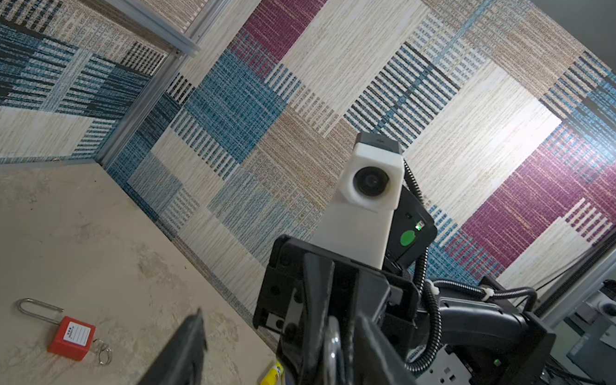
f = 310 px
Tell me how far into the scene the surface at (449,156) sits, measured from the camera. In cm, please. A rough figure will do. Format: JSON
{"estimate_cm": 74}

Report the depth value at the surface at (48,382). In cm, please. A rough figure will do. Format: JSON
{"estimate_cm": 39}

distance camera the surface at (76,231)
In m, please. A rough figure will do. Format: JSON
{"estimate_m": 0.57}

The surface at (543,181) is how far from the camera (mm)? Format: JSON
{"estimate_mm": 738}

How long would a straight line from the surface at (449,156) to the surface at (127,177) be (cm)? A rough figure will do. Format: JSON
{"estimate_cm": 83}

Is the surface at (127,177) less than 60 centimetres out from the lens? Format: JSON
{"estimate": false}

